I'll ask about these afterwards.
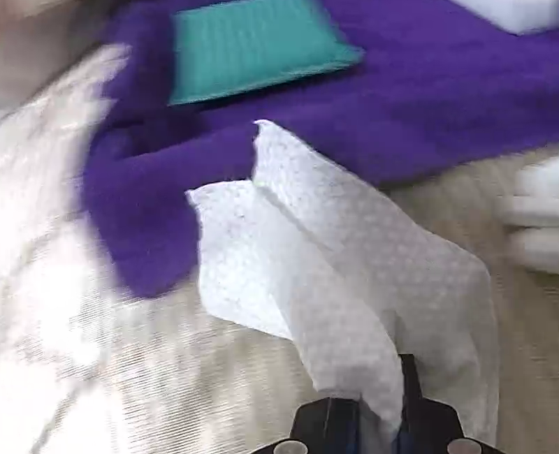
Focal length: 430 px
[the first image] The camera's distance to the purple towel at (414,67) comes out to 0.226 meters.
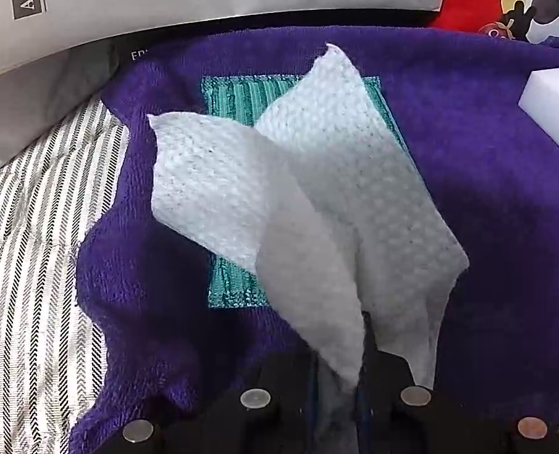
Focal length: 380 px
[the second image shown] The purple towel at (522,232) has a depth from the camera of 0.152 meters.
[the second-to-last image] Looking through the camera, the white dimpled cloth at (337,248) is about 0.101 meters away.
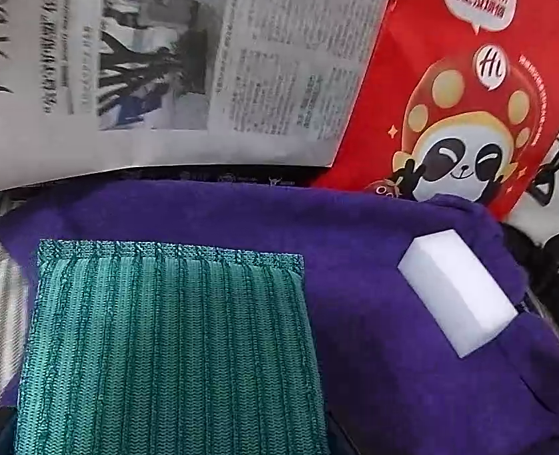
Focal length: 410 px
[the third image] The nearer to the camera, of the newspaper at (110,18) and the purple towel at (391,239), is the newspaper.
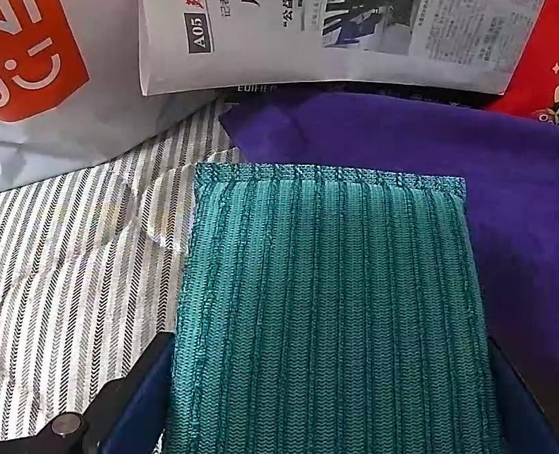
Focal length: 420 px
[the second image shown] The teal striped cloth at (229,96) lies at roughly 0.176 meters from the camera.
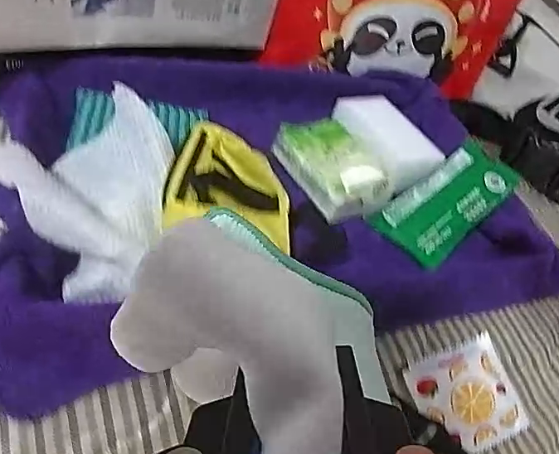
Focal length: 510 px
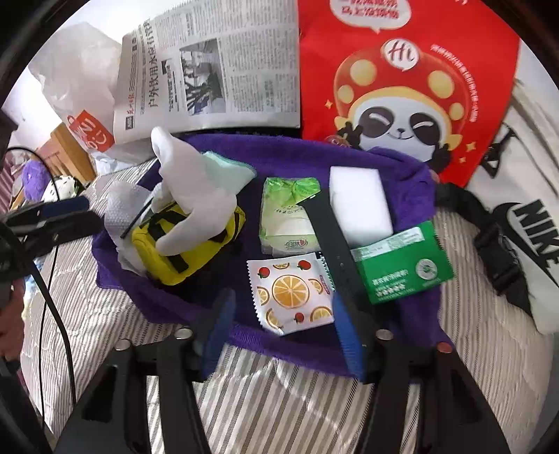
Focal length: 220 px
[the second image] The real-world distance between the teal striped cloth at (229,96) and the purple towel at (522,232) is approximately 0.155 meters.
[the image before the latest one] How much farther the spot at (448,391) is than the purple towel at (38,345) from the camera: 0.068 meters.
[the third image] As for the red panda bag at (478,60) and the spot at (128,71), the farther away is the red panda bag at (478,60).
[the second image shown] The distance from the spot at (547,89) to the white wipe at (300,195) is 0.191 meters.
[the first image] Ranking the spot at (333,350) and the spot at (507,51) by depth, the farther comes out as the spot at (507,51).
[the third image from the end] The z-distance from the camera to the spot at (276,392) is 0.095 meters.
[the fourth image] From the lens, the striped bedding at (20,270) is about 0.204 meters away.
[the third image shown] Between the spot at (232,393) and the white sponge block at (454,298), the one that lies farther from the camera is the white sponge block at (454,298).
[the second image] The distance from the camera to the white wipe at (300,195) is 0.105 meters.
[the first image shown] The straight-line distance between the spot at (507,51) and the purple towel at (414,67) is 0.070 meters.
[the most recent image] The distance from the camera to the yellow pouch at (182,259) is 0.167 meters.
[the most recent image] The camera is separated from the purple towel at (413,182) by 0.190 meters.
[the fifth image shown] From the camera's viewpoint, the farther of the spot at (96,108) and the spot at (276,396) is the spot at (96,108).
